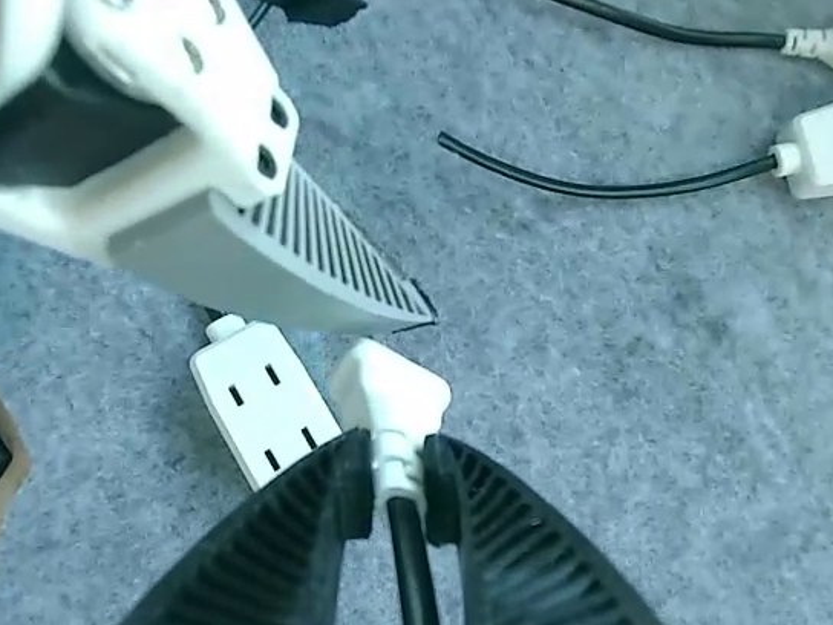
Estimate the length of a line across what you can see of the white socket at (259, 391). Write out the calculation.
True span ≈ 2.8 cm
Edges: (214, 419), (302, 366)
Span in the image = √((302 − 214)² + (419 − 366)²) = 103 px
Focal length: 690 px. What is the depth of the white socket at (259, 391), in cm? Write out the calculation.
Depth = focal length × true span ÷ span in the image = 690 × 2.8 ÷ 103 = 18.8 cm
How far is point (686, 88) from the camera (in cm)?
25.6
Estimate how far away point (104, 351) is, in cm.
21.0
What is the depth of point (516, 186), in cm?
23.9
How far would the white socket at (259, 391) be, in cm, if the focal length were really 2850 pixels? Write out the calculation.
Depth = focal length × true span ÷ span in the image = 2850 × 2.8 ÷ 103 = 77.5 cm
